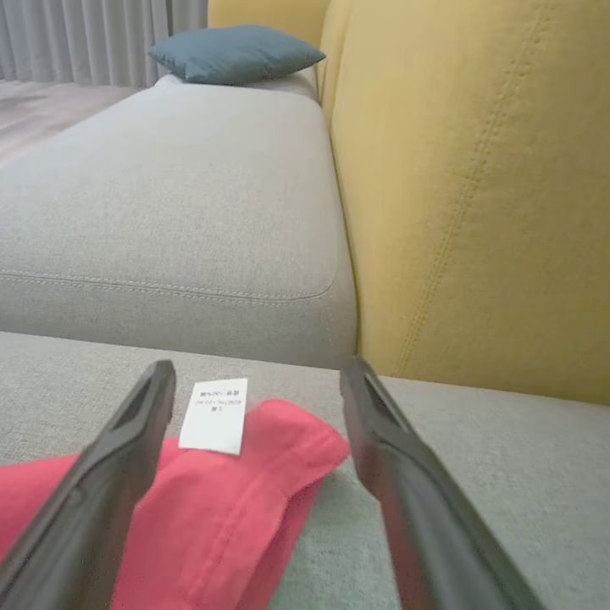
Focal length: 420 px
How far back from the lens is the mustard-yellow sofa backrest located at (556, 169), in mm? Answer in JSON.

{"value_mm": 264}

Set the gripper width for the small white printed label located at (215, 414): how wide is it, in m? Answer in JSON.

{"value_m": 0.025}

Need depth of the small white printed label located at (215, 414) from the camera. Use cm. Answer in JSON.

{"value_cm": 17.5}

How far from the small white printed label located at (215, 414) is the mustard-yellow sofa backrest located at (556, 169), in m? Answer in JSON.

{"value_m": 0.271}

